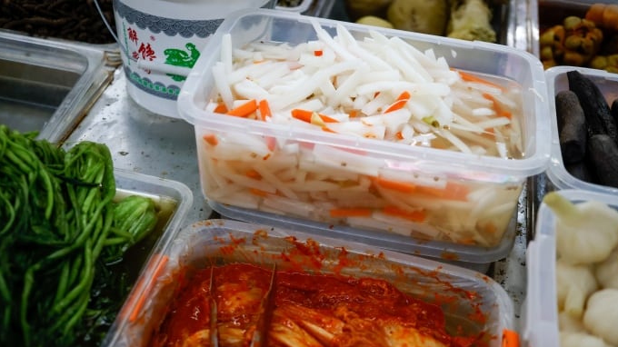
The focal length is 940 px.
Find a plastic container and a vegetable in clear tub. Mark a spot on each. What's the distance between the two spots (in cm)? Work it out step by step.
Plastic container: at (328, 260), depth ≈ 86.3 cm
Vegetable in clear tub: at (332, 266), depth ≈ 86.2 cm
Gap across the image ≈ 0.7 cm
Depth gap = 86.3 - 86.2 = 0.1 cm
Straight-line distance = √(gap across the image² + depth gap²) = √(0.7² + 0.1²) = 0.7 cm
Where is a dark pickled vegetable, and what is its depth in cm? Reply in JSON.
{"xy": [593, 105], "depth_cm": 95.7}
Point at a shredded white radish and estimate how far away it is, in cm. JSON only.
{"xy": [363, 114], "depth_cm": 89.8}
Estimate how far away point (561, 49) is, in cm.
119.4
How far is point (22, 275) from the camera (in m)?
0.748
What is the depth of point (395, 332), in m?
0.798
